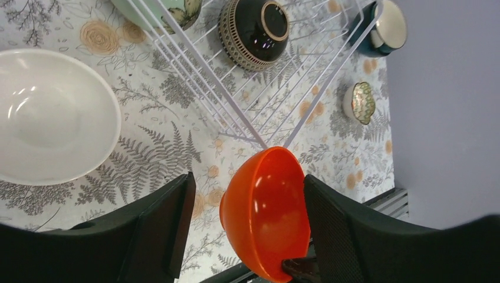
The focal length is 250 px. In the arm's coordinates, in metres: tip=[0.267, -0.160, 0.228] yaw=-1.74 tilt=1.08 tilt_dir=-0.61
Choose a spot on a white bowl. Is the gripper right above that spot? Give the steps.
White bowl: at (61, 117)
Going straight down, the gripper lands at: (142, 166)
Offset right in the image ≈ -0.085 m
Offset up in the image ≈ 0.053 m
Image right, in the arm's axes = (cos(yaw), sin(yaw)) = (cos(-1.74), sin(-1.74)) = (-0.168, -0.986)
Image up, in the arm's axes = (-sin(yaw), cos(yaw)) = (0.986, -0.168)
Move = offset right × image right + offset up × image up = -0.085 × (-0.168, -0.986) + 0.053 × (0.986, -0.168) = (0.067, 0.075) m
Goal = tip + move = (0.267, -0.160) + (0.067, 0.075) = (0.334, -0.085) m
Length of the move = √(0.067² + 0.075²) = 0.101 m
Lined up (within 0.02 m)? 0.101 ≥ 0.02, so no
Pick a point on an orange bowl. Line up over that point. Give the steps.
Orange bowl: at (263, 213)
Going straight down, the gripper lands at: (142, 166)
Offset right in the image ≈ 0.066 m
Offset up in the image ≈ -0.041 m
Image right, in the arm's axes = (cos(yaw), sin(yaw)) = (cos(-1.74), sin(-1.74)) = (-0.168, -0.986)
Image up, in the arm's axes = (-sin(yaw), cos(yaw)) = (0.986, -0.168)
Move = offset right × image right + offset up × image up = 0.066 × (-0.168, -0.986) + (-0.041) × (0.986, -0.168) = (-0.052, -0.058) m
Goal = tip + move = (0.267, -0.160) + (-0.052, -0.058) = (0.215, -0.218) m
Length of the move = √((-0.052)² + (-0.058)²) = 0.078 m
Lined up before moving (within 0.02 m)? 0.078 ≥ 0.02, so no
